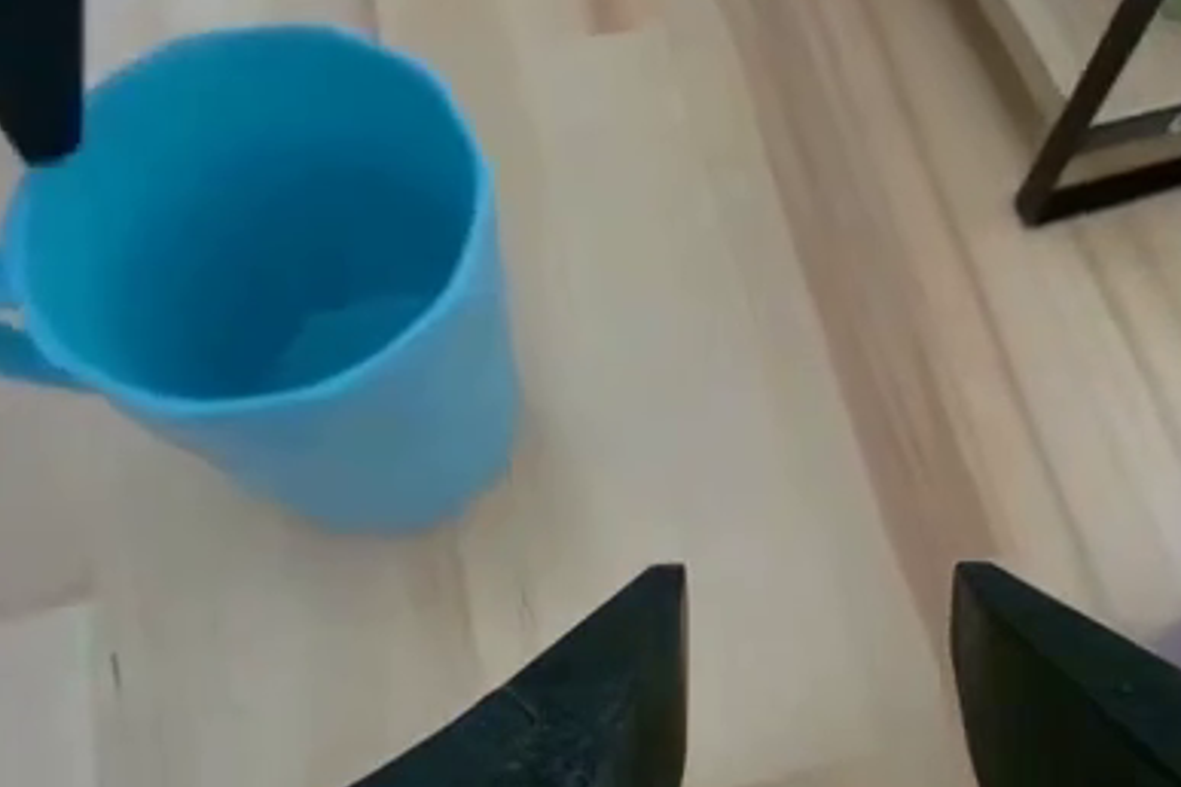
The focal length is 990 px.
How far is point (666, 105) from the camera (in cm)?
32.4
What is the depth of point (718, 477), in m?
0.273
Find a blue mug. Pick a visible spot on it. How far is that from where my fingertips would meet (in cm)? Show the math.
Where the fingertips would meet: at (832, 599), depth ≈ 10.9 cm
Blue mug: at (239, 266), depth ≈ 24.0 cm
Forward = object depth − fingertip depth = 24.0 − 10.9 = 13.1 cm
Right of the fingertips ≈ -13.1 cm
Down from the fingertips ≈ -5.8 cm
Straight-line distance = √(forward² + right² + down²) = √(13.1² + (-13.1)² + (-5.8)²) = 19.4 cm
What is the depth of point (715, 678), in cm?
25.1
